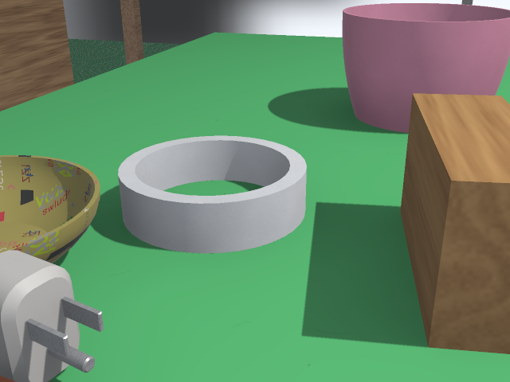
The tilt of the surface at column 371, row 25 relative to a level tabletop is 89°.
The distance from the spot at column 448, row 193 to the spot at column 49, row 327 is 12.1cm.
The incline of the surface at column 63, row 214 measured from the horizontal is 39°.
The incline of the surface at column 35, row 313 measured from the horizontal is 90°.
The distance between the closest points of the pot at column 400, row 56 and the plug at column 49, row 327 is 27.6cm.
